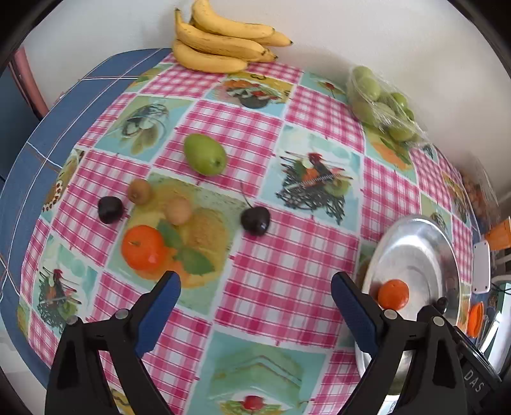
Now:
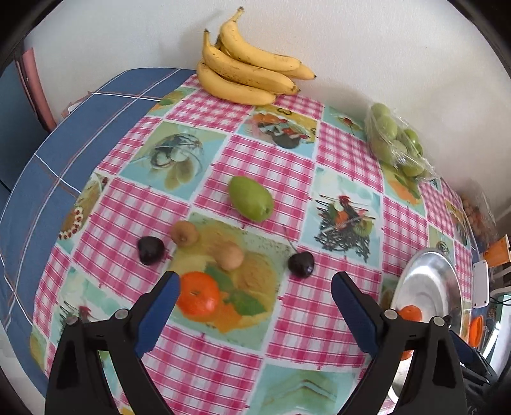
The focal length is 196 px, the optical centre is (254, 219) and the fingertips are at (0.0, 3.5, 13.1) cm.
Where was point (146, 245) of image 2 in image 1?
[107, 205]
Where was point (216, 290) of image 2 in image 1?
[161, 244]
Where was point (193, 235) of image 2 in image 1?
[145, 192]
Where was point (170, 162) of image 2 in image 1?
[138, 130]
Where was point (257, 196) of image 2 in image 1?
[207, 150]
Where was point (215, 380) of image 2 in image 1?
[163, 344]
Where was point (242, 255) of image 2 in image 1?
[190, 210]
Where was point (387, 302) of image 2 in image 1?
[364, 270]
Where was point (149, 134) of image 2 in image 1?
[124, 108]
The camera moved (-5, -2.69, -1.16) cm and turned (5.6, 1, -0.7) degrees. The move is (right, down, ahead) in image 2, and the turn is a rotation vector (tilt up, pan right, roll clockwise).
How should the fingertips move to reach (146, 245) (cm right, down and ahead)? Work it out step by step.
Same point in image 1: (107, 205)
Lens distortion: too large to triangulate
Depth by eye ≈ 16.5 cm
Right of the camera ≈ -10.3 cm
Down from the camera ≈ 2.5 cm
Offset = (right, down, depth) - fingertips = (-10.3, 2.5, 16.5) - (0.0, 3.5, 13.1) = (-10.3, -1.0, 3.4) cm
Between the fingers? no
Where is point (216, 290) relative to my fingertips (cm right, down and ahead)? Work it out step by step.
Same point in image 1: (161, 244)
Lens distortion: too large to triangulate
Depth by eye ≈ 15.5 cm
Right of the camera ≈ -3.2 cm
Down from the camera ≈ 5.9 cm
Offset = (right, down, depth) - fingertips = (-3.2, 5.9, 15.5) - (0.0, 3.5, 13.1) = (-3.2, 2.4, 2.4) cm
Between the fingers? no
